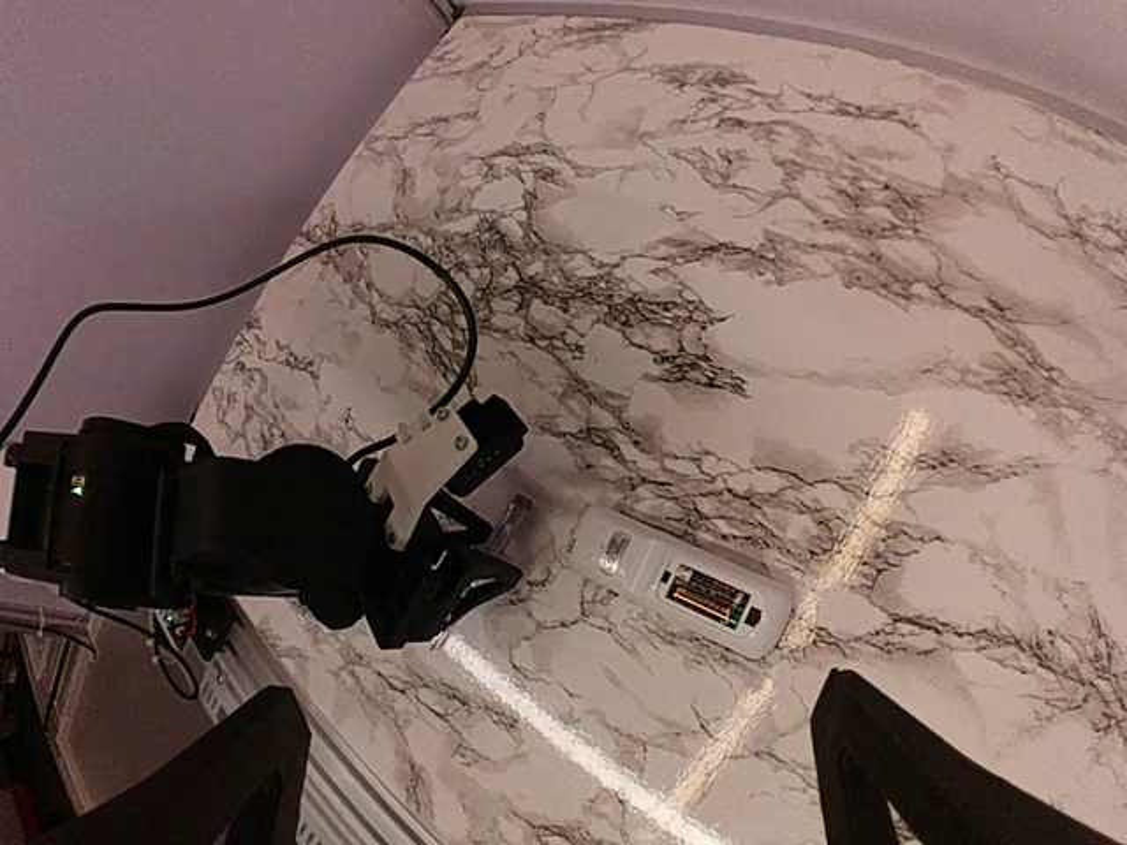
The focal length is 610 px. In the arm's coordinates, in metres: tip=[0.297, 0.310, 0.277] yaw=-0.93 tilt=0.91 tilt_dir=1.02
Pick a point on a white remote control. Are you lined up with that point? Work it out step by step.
White remote control: at (733, 606)
Where the gripper would land, going straight down: (750, 653)
Error right in the picture ≈ -0.008 m
Error up in the picture ≈ 0.027 m
Picture right, in the arm's axes = (cos(yaw), sin(yaw)) = (cos(-0.93), sin(-0.93)) = (0.598, -0.802)
Picture up, in the arm's axes = (-sin(yaw), cos(yaw)) = (0.802, 0.598)
Move = error right × picture right + error up × picture up = -0.008 × (0.598, -0.802) + 0.027 × (0.802, 0.598) = (0.017, 0.023) m
New position = tip + move = (0.297, 0.310) + (0.017, 0.023) = (0.314, 0.333) m
Distance to move = √(0.017² + 0.023²) = 0.029 m
Lined up (within 0.02 m)? 0.029 ≥ 0.02, so no
